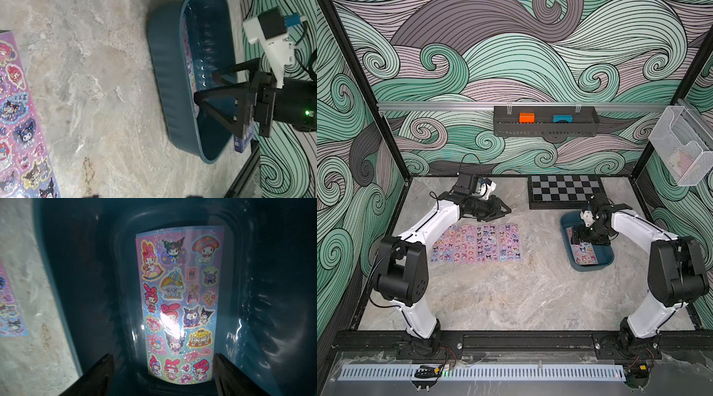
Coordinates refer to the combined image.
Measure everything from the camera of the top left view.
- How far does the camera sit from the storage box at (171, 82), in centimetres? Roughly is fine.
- 36 centimetres
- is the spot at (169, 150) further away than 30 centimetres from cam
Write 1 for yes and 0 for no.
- 1
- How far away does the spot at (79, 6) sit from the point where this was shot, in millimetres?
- 268 millimetres
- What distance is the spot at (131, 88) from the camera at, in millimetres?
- 350 millimetres
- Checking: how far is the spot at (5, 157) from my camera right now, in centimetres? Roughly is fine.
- 22 centimetres
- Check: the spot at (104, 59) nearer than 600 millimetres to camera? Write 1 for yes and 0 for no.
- 1
